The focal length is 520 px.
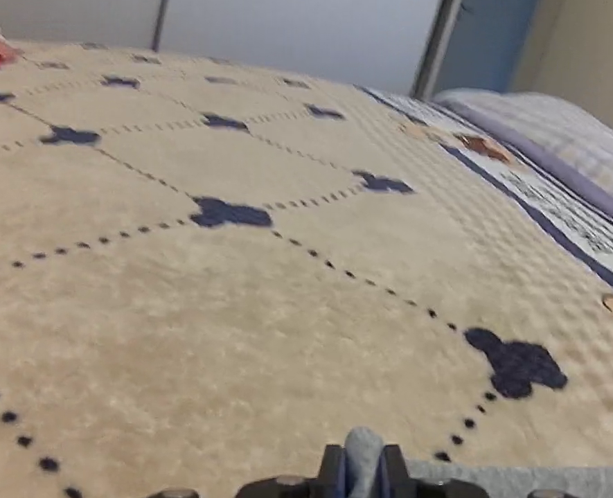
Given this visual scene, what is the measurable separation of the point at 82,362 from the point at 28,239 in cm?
11.7

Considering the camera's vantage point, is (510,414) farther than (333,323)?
No

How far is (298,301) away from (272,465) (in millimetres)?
113

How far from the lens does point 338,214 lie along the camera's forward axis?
40.4 centimetres

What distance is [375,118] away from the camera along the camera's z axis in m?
0.820

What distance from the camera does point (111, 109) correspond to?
56.7 centimetres

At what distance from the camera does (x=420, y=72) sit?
1700 millimetres

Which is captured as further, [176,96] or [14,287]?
[176,96]

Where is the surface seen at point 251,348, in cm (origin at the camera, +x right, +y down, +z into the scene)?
(-2.4, 4.2, 22.0)

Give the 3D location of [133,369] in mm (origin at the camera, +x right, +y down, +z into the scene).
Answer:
(-68, 45, 190)

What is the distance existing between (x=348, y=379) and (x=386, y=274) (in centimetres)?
11.6

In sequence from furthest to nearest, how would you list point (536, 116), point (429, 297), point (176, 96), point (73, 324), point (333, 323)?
point (536, 116) → point (176, 96) → point (429, 297) → point (333, 323) → point (73, 324)

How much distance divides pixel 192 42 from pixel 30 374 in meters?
1.532

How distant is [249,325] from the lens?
0.772 feet

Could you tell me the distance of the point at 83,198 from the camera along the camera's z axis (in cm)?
32.9

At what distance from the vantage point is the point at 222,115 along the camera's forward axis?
63.9 cm

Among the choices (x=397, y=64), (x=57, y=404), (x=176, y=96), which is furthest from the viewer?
(x=397, y=64)

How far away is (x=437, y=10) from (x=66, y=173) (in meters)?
1.573

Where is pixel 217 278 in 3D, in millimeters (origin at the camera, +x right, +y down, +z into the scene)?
(-46, 14, 268)

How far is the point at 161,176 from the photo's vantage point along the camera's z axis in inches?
15.67

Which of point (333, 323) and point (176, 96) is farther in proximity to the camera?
point (176, 96)

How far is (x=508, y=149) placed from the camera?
91.5 centimetres
